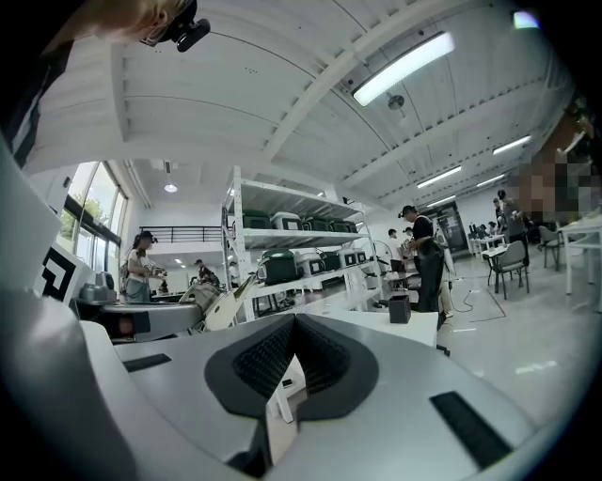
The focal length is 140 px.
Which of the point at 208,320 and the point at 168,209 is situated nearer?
the point at 208,320

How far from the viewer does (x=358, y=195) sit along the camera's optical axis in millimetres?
3126

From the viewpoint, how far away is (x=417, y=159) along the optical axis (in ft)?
6.98

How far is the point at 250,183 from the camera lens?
1.01 meters

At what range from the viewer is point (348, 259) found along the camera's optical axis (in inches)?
68.14

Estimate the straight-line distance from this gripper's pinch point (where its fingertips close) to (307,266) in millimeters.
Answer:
1218

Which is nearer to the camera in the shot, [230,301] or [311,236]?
[230,301]

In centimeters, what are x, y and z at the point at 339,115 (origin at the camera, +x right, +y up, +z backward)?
(49.9, 157.7, -134.3)

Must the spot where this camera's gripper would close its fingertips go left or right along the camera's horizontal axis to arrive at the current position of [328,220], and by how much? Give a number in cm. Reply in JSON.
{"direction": "right", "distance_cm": 36.5}

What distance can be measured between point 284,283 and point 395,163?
122.33 inches

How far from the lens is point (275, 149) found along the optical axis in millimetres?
1603

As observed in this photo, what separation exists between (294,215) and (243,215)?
50.2 cm

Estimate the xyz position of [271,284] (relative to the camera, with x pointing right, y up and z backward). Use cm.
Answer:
(-19.8, -29.6, -102.3)

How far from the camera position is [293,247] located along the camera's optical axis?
186.4cm

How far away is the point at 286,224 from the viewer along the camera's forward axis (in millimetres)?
1259

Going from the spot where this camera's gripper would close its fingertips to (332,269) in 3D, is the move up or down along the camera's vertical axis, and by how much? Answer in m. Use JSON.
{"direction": "down", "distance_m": 0.221}

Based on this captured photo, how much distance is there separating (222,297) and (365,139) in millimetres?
2553

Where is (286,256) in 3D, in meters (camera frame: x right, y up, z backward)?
(-0.093, -0.102, -1.126)

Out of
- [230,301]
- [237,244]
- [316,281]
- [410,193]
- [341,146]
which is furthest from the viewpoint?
[410,193]

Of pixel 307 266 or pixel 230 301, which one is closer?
pixel 230 301

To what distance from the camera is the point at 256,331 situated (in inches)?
3.08

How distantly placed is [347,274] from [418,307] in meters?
1.42

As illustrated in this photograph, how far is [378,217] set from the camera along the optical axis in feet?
14.83

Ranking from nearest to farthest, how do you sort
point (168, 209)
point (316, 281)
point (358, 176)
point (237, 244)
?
point (237, 244)
point (316, 281)
point (358, 176)
point (168, 209)

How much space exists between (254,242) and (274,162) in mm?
1299

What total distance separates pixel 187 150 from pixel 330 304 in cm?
242.9

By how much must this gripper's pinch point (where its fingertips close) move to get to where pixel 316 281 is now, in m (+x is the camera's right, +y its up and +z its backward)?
(0.163, -0.262, -1.069)
